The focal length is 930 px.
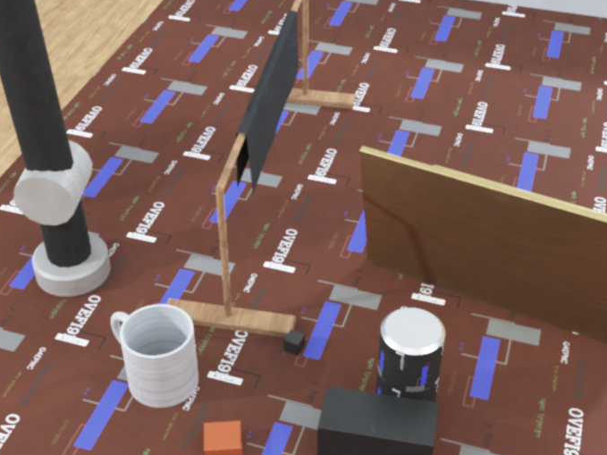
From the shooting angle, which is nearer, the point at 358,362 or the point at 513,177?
the point at 358,362

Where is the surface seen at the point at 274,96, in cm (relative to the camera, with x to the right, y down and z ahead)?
(-3.7, -16.9, 120.5)

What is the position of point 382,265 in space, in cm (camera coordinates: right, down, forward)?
(10.1, 4.8, 120.0)

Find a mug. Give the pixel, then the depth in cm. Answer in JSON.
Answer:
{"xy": [155, 339], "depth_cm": 106.9}

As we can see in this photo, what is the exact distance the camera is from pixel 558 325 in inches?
44.22

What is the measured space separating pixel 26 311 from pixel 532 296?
0.614 metres

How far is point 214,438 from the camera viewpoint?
0.977m

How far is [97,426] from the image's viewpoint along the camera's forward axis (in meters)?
1.011

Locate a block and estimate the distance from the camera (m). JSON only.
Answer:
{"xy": [294, 342], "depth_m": 1.081}

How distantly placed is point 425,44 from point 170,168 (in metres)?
0.551

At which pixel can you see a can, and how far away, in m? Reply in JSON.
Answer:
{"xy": [410, 355], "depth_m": 0.936}

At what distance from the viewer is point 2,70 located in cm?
97.8

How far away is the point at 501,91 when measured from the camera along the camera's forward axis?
1.529 meters

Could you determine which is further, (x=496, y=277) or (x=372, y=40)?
(x=372, y=40)

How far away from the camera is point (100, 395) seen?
104.4 centimetres

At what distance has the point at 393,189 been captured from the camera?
106.8 centimetres

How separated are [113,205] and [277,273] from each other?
0.892 ft

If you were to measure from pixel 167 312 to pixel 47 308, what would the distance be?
0.643 ft

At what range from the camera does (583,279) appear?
103.5cm

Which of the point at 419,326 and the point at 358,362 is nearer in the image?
the point at 419,326
